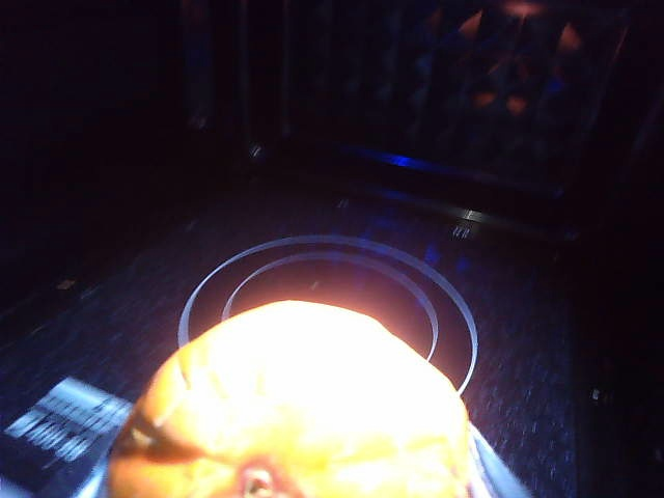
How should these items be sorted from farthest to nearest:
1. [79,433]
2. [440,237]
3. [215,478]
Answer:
[440,237] > [79,433] > [215,478]

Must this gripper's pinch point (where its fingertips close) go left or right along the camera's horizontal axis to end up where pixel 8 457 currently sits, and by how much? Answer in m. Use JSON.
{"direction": "left", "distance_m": 0.119}

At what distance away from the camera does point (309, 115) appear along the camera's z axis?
1.346 ft

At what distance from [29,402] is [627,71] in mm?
379

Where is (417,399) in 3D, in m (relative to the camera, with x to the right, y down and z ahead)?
(0.014, 0.027, 0.083)

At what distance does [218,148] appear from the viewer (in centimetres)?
39.5

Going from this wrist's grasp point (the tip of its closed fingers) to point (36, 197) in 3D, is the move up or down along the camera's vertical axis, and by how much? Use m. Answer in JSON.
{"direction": "up", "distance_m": 0.064}

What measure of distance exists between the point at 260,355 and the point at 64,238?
23.6cm

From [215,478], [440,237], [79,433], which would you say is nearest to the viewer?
[215,478]

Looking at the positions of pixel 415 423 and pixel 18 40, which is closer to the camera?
pixel 415 423

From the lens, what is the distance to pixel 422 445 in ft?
0.253

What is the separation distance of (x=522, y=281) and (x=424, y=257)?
61mm

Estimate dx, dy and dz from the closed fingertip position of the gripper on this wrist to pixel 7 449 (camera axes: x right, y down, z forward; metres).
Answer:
(-0.121, 0.042, 0.089)

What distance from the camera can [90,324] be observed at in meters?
0.239

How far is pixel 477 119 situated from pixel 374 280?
162 millimetres

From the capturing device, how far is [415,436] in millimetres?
78

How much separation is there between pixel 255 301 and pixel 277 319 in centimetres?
18.1

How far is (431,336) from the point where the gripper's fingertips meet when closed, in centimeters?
16.6

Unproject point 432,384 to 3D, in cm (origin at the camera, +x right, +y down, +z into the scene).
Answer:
(1.7, 2.5, 8.8)

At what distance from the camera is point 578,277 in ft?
0.990

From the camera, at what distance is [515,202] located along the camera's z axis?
0.366m

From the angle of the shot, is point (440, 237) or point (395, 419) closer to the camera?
point (395, 419)

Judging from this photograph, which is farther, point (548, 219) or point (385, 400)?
point (548, 219)

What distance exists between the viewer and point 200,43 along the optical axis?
1.138 feet

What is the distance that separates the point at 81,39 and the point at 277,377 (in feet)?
0.897

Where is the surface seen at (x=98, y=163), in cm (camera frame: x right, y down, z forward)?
(-15.0, -5.3, 29.7)

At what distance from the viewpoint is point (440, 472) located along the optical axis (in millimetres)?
75
